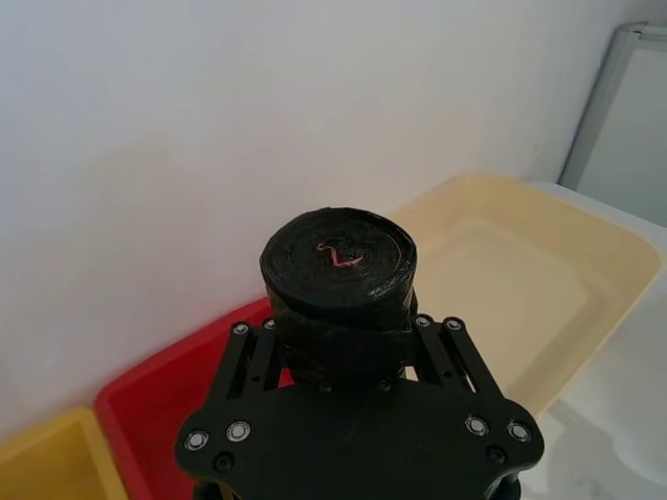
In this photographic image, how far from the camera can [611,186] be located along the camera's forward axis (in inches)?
29.89

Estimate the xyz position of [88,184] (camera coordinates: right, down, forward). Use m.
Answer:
(-0.159, -0.045, 0.264)

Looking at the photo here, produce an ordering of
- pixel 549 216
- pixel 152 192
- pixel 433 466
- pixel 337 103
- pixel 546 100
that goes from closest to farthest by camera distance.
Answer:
1. pixel 433 466
2. pixel 152 192
3. pixel 337 103
4. pixel 549 216
5. pixel 546 100

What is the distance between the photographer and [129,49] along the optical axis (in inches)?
9.62

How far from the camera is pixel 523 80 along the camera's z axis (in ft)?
1.836

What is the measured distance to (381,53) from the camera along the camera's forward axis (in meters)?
0.375

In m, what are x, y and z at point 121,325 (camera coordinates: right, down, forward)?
(-0.171, 0.057, 0.328)

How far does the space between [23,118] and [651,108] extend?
84.2cm

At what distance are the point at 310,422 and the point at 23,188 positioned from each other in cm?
24.0

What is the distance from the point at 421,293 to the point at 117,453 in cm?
34.9

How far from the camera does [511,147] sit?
0.625m

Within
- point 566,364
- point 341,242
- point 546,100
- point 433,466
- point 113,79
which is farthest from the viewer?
point 546,100

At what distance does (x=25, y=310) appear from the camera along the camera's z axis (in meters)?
0.275

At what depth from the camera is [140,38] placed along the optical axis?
0.245 metres

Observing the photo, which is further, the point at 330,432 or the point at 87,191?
the point at 87,191

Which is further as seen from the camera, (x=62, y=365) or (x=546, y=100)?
(x=546, y=100)

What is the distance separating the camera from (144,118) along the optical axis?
26.8 centimetres

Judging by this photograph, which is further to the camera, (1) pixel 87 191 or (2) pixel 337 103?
(2) pixel 337 103

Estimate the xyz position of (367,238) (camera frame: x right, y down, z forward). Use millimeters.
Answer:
(11, -5, 134)

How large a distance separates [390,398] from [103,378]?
12.49 inches

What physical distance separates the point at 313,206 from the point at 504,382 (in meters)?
0.258

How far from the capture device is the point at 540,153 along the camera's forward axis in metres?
0.708

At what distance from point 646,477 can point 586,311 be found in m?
0.182
